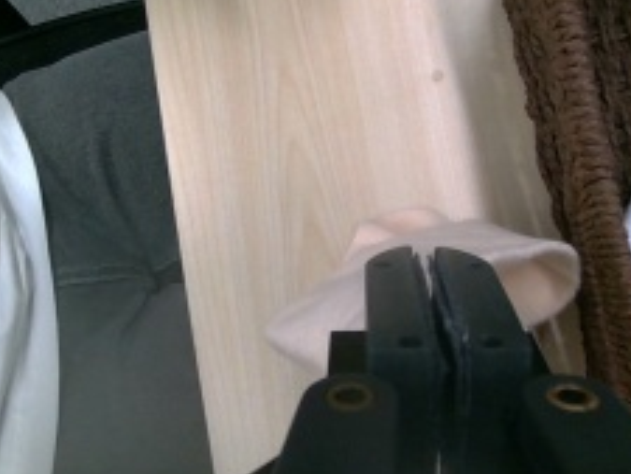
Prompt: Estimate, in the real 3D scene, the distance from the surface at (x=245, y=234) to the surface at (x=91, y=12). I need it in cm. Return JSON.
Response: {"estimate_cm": 34.8}

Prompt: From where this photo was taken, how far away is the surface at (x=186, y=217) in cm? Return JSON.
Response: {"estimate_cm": 33.1}

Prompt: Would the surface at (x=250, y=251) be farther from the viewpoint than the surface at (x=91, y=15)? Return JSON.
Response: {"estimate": false}

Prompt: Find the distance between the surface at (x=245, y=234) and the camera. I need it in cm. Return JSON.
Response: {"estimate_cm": 32.2}

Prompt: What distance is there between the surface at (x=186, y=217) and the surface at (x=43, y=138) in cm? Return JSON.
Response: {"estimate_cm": 16.4}

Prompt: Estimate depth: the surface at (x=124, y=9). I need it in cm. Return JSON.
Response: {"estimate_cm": 55.6}

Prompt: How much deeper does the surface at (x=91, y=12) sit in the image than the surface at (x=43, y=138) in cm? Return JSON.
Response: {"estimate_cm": 12.9}

